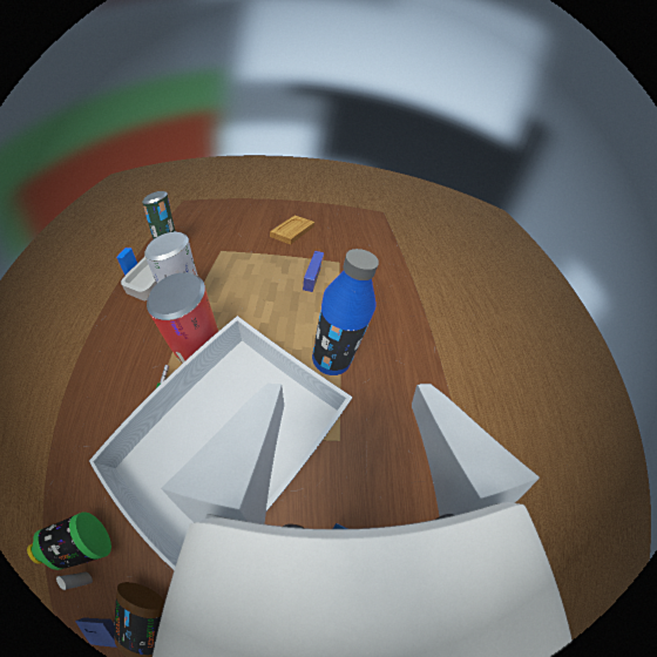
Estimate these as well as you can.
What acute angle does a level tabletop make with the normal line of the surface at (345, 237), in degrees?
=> 90 deg
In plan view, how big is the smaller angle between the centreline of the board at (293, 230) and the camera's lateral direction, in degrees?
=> 63 deg
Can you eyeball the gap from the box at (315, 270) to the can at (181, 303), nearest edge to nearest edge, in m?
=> 0.16 m
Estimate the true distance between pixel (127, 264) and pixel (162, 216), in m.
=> 0.12 m
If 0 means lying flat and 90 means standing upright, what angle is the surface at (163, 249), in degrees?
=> 1 deg
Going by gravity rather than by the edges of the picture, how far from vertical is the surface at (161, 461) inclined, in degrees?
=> 90 deg
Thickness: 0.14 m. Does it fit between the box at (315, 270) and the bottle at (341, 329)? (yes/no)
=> no
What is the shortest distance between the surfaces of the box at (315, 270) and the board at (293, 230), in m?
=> 0.08 m
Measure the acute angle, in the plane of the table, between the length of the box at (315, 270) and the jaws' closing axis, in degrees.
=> 80 deg
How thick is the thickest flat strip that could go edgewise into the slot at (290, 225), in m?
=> 0.03 m
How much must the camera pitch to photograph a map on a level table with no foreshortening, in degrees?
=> 38 deg
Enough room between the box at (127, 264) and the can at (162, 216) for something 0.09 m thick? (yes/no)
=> no
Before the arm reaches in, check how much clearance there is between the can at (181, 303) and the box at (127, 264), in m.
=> 0.22 m
